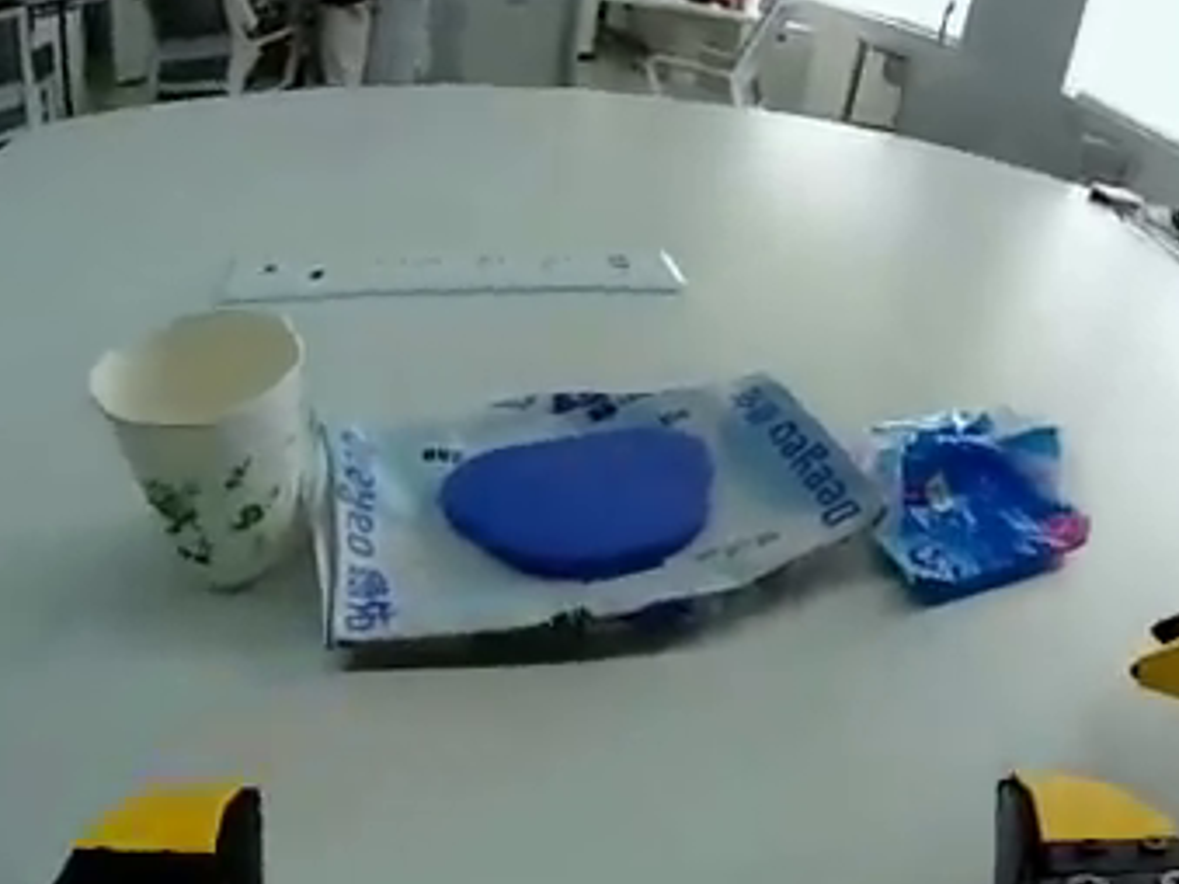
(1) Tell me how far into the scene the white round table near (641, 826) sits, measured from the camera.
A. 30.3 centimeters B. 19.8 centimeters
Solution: B
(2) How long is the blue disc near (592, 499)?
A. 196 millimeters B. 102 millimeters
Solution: B
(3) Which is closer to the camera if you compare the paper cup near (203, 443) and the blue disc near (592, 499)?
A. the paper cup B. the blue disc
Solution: A
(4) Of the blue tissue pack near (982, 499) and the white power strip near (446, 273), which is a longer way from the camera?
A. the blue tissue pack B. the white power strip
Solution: B
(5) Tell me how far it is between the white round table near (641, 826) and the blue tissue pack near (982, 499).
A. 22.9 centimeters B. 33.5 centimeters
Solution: A
